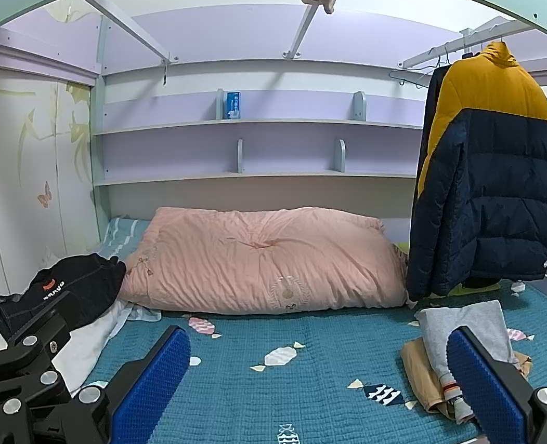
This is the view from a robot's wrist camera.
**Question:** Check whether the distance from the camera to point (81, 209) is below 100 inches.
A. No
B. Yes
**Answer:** B. Yes

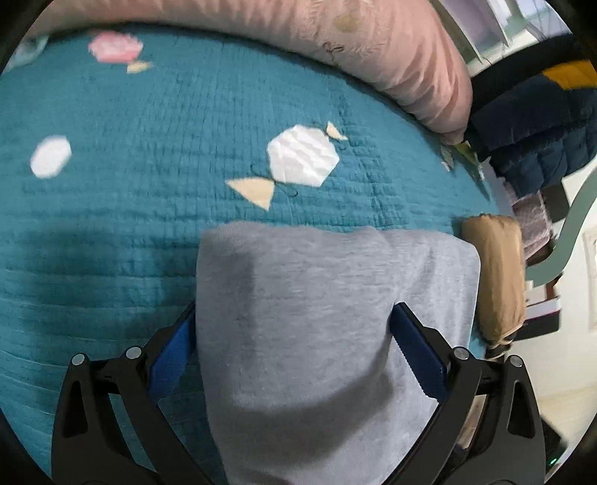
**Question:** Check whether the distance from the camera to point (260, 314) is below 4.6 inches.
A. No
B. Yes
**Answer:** B. Yes

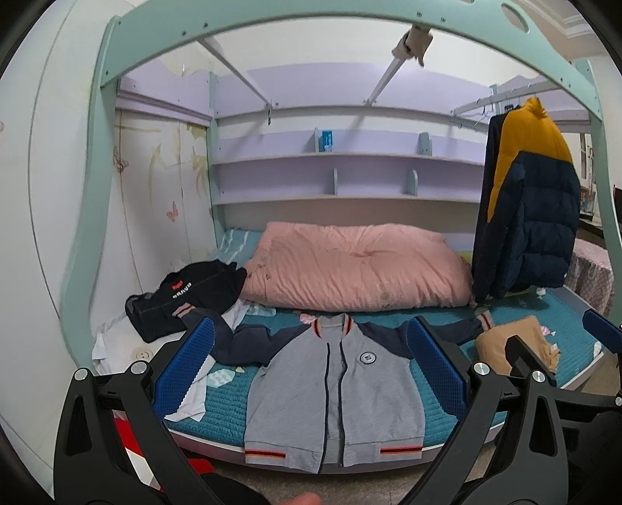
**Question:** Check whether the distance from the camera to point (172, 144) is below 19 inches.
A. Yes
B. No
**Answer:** B. No

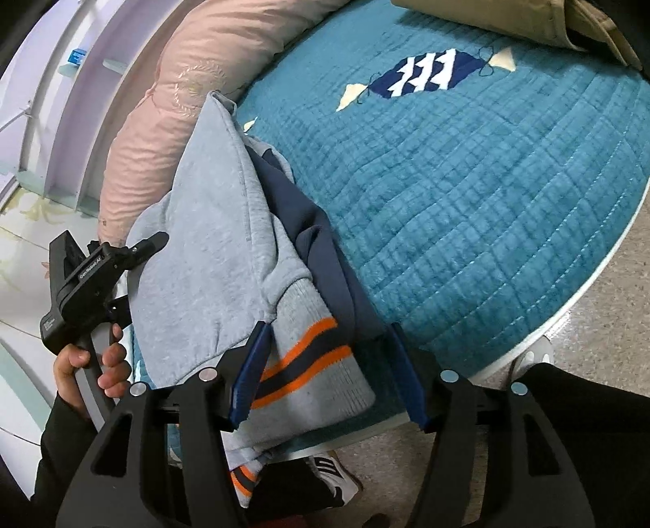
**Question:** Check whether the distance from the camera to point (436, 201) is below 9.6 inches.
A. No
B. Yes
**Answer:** B. Yes

